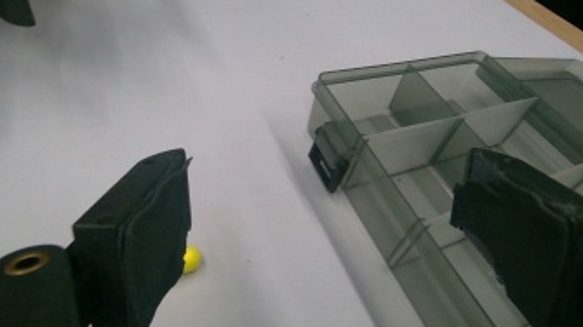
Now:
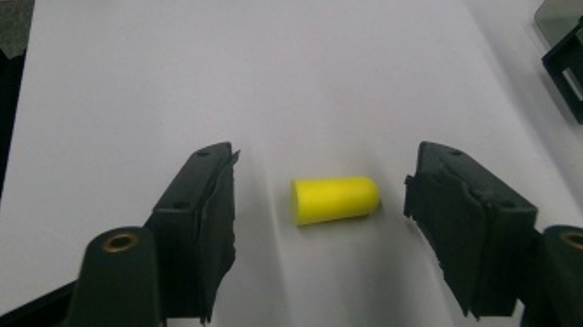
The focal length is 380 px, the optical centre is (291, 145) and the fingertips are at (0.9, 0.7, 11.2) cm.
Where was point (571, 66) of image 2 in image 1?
[320, 159]
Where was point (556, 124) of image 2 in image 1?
[321, 195]
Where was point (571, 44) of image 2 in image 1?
[316, 146]
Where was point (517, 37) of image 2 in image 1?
[299, 141]
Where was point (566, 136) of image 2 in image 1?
[326, 202]
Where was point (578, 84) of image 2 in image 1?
[327, 169]
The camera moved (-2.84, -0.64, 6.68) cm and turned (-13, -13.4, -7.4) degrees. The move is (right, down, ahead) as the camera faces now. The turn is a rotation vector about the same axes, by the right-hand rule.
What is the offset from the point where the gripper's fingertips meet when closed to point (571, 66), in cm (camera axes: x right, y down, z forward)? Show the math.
Same point in image 1: (320, 159)
Lens distortion: small
Corrected for the turn = (320, 159) rotated by (13, 13.4, 7.4) degrees = (418, 80)
Shift in x = 418 - 571 = -153 px
Pixels from centre = 418 - 291 = 127 px
Depth = (focal length * move right - pixels from centre * move ahead) / shift = (380 * (-2.84) - 127 * 6.68) / (-153) = (-1079.2 - 848.36) / (-153) = -1927.56 / (-153) = 12.6 cm
Right of the camera = (x - centre x) * depth / focal length = (571 - 291) * 12.6 / 380 = 9.3 cm
Down from the camera = (y - centre y) * depth / focal length = (66 - 145) * 12.6 / 380 = -2.6 cm
Offset = (right, down, depth) - fingertips = (9.3, -2.6, 12.6) - (0.9, 0.7, 11.2) = (8.4, -3.3, 1.4) cm
Between the fingers? no
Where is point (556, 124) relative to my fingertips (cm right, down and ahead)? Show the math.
Same point in image 1: (321, 195)
Lens distortion: small
Corrected for the turn = (321, 195) rotated by (13, 13.4, 7.4) degrees = (412, 118)
Shift in x = 412 - 556 = -144 px
Pixels from centre = 412 - 291 = 121 px
Depth = (focal length * move right - pixels from centre * move ahead) / shift = (380 * (-2.84) - 121 * 6.68) / (-144) = (-1079.2 - 808.28) / (-144) = -1887.48 / (-144) = 13.1 cm
Right of the camera = (x - centre x) * depth / focal length = (556 - 291) * 13.1 / 380 = 9.1 cm
Down from the camera = (y - centre y) * depth / focal length = (124 - 145) * 13.1 / 380 = -0.7 cm
Offset = (right, down, depth) - fingertips = (9.1, -0.7, 13.1) - (0.9, 0.7, 11.2) = (8.2, -1.4, 1.9) cm
Between the fingers? no
